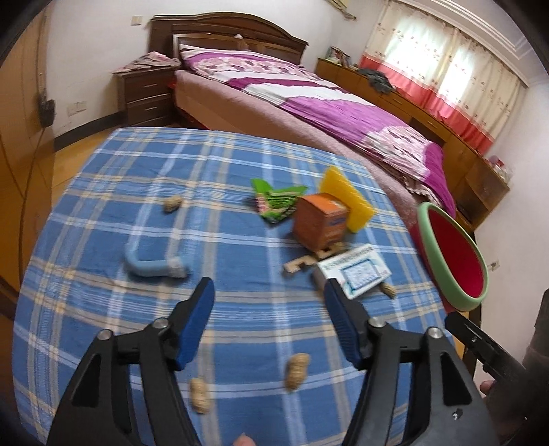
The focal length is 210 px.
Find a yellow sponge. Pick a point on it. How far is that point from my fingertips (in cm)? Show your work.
Where the fingertips would meet: pixel (271, 281), depth ≈ 13.1 cm
Yellow sponge: pixel (347, 197), depth ≈ 22.3 cm
Forward = object depth − fingertip depth = 22.3 − 13.1 = 9.2 cm
Right of the fingertips ≈ 8.3 cm
Down from the fingertips ≈ -6.7 cm
Distance = √(forward² + right² + down²) = √(9.2² + 8.3² + (-6.7)²) = 14.1 cm
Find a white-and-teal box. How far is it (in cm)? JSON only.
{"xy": [353, 274], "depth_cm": 20.8}
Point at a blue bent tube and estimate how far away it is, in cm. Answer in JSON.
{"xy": [154, 266], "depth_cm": 16.2}
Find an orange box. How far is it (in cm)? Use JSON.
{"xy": [320, 223], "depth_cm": 20.8}
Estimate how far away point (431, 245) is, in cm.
26.9
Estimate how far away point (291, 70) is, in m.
1.716
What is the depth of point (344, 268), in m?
0.211
